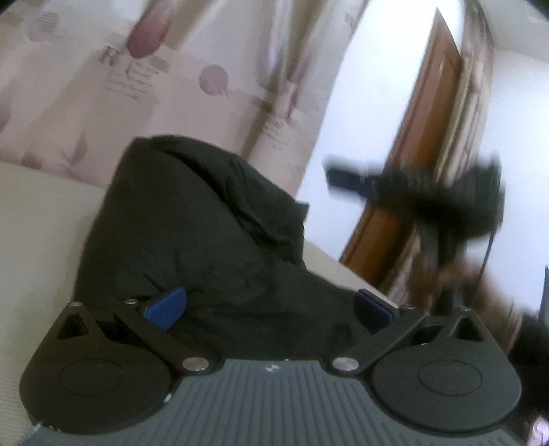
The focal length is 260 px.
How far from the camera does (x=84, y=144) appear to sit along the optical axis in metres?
0.409

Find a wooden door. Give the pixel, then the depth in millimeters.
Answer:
[422, 137], 1106 millimeters

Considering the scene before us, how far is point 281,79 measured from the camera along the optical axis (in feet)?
1.892

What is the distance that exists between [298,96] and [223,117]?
222 millimetres

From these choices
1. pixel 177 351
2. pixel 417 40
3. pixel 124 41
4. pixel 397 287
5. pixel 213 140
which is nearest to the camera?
pixel 177 351

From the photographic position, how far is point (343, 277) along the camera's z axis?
70.6cm

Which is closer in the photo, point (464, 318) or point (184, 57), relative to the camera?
point (464, 318)

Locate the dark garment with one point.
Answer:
(192, 223)

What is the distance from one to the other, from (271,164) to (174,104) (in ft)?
1.028

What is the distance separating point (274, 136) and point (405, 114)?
773mm

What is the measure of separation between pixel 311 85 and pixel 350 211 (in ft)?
1.825

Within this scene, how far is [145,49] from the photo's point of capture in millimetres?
359

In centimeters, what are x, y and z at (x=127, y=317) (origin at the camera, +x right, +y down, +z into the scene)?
(-5.2, 3.2, 7.7)

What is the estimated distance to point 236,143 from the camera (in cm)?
63.7

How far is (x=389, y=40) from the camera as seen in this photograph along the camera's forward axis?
0.752 meters

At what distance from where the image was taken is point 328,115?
761mm

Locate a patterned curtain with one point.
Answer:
(103,69)

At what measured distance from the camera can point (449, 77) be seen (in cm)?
107.7

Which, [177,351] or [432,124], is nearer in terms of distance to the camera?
[177,351]

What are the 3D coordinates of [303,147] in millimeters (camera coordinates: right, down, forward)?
(95, -246, 745)
